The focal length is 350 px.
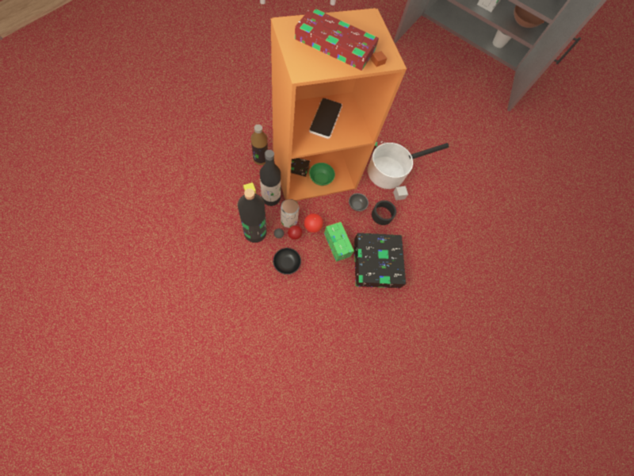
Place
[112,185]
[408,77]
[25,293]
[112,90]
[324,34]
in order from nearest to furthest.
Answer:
[324,34], [25,293], [112,185], [112,90], [408,77]

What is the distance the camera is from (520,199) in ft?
5.041

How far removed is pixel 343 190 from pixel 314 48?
0.642m

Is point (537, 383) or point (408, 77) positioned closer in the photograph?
point (537, 383)

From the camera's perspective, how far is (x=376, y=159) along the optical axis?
1529 mm

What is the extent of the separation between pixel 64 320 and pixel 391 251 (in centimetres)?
115.5

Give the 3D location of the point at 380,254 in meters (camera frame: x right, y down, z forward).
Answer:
(0.239, 0.061, 1.296)

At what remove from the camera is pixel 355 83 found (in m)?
1.210

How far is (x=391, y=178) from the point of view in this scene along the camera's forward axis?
140.8 centimetres

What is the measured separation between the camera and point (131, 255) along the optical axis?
4.136ft

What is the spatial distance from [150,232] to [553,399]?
1.584 metres

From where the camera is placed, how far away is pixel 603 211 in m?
1.561

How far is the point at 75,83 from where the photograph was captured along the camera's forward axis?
1.516m

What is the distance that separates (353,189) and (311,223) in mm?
272

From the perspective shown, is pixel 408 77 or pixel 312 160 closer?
pixel 312 160

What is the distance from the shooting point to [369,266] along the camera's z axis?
1.274 m

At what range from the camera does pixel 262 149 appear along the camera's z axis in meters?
1.365

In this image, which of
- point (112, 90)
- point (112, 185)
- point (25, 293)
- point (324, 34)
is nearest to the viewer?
point (324, 34)

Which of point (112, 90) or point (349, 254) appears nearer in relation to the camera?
point (349, 254)

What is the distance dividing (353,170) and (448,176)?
1.490 feet

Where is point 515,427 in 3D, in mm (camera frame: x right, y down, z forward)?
(678, 645, 1180)

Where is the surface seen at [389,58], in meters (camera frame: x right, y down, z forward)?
(0.190, -0.470, 0.904)

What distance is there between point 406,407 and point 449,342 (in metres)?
0.282
